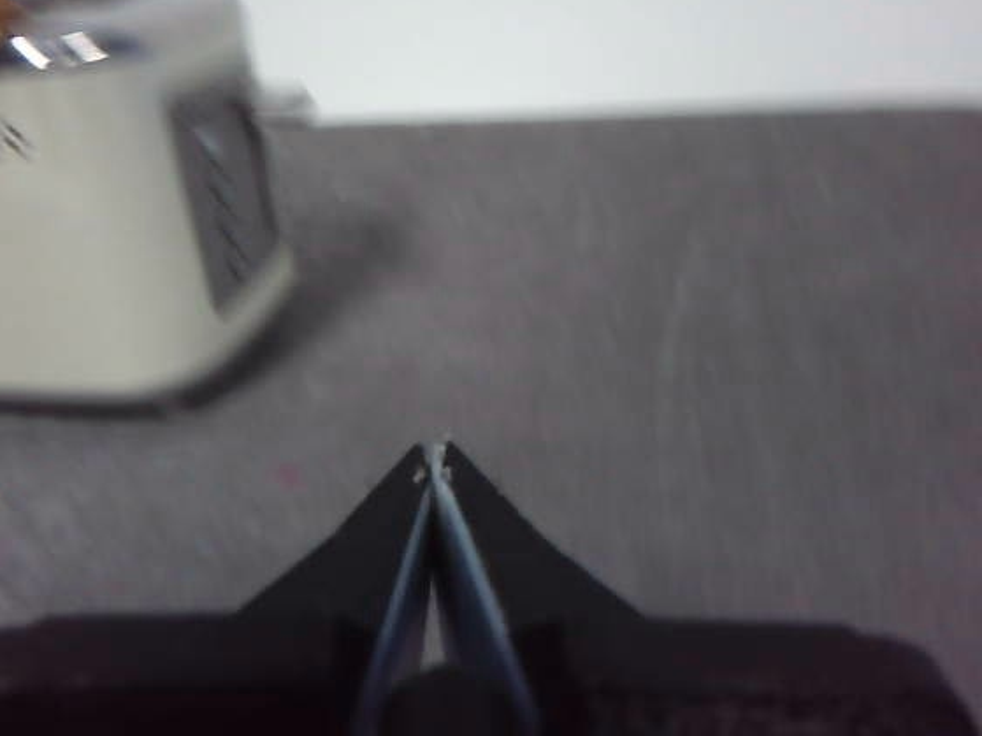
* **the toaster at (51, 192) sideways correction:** Left by 15.0 cm
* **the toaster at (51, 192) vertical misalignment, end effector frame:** Up by 0.3 cm
